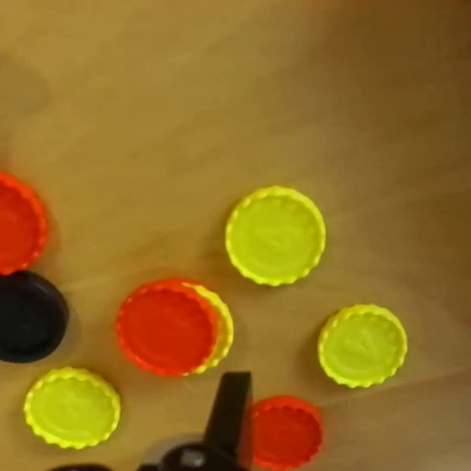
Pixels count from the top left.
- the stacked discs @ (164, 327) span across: 1.5 in
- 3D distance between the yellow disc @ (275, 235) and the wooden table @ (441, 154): 2.3 in
